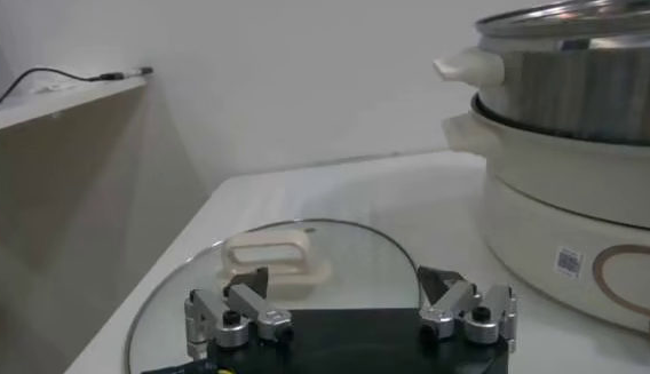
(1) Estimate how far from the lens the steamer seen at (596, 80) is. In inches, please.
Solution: 8.6
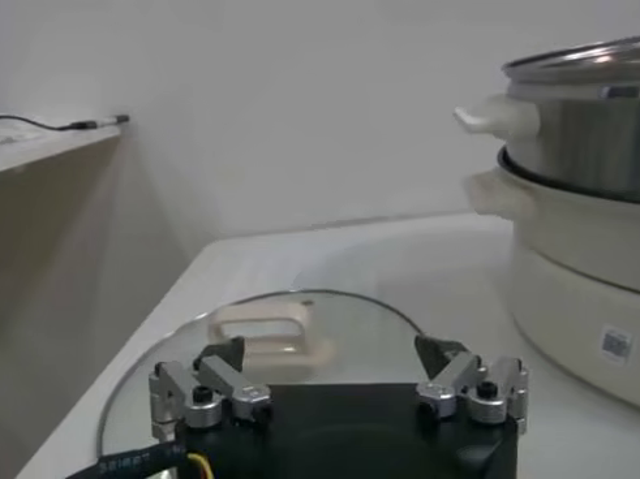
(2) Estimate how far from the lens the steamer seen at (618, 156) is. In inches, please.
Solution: 9.3
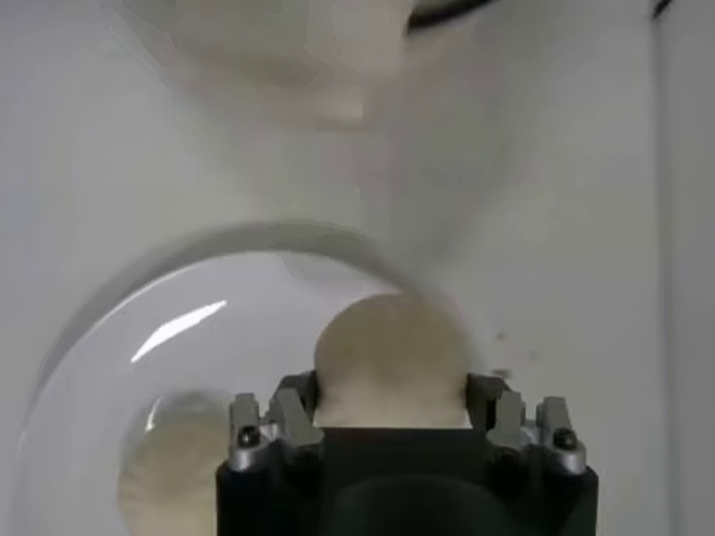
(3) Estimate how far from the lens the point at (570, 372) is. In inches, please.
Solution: 15.7
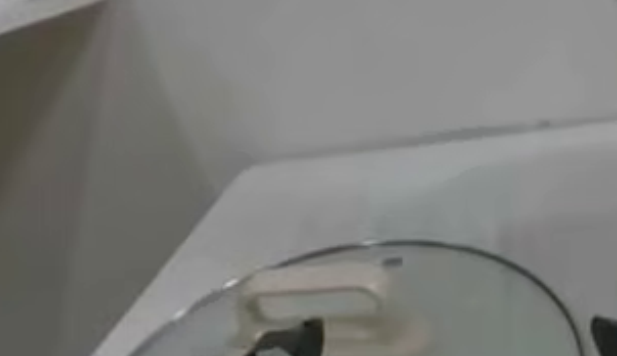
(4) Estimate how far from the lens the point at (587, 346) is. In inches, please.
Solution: 13.7
